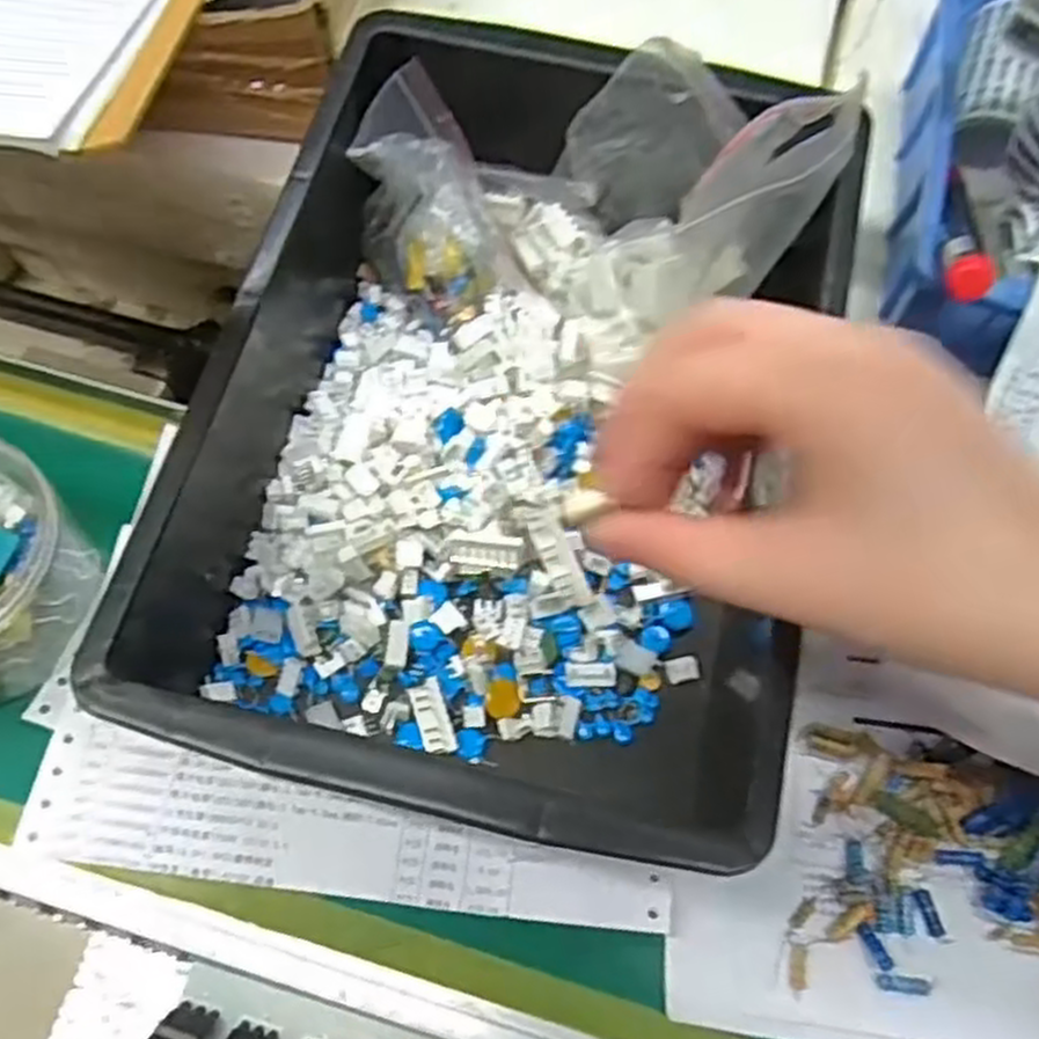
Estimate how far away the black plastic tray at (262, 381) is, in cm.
34.1
